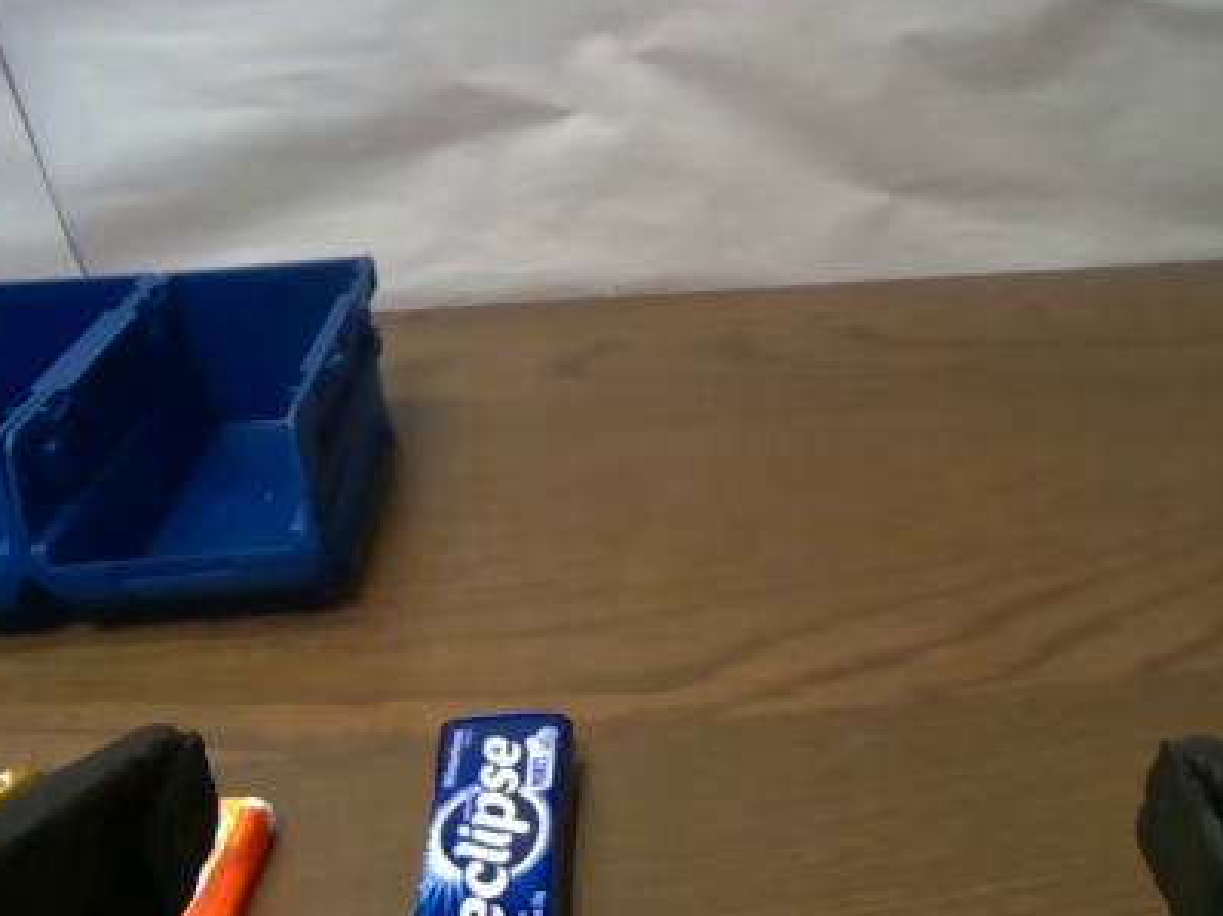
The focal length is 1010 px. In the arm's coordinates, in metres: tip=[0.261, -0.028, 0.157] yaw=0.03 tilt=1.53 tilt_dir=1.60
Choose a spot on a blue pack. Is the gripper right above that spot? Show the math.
Blue pack: at (491, 911)
Going straight down, the gripper lands: below the image
Error right in the image ≈ -0.055 m
Error up in the image ≈ 0.081 m
Image right, in the arm's axes = (cos(yaw), sin(yaw)) = (cos(0.03), sin(0.03)) = (1.000, 0.030)
Image up, in the arm's axes = (-sin(yaw), cos(yaw)) = (-0.030, 1.000)
Move = error right · image right + error up · image up = -0.055 · (1.000, 0.030) + 0.081 · (-0.030, 1.000) = (-0.057, 0.079) m
Target = tip + move = (0.261, -0.028) + (-0.057, 0.079) = (0.204, 0.051) m
Distance to move = √((-0.057)² + 0.079²) = 0.097 m
Lined up (within 0.02 m)? 0.097 ≥ 0.02, so no
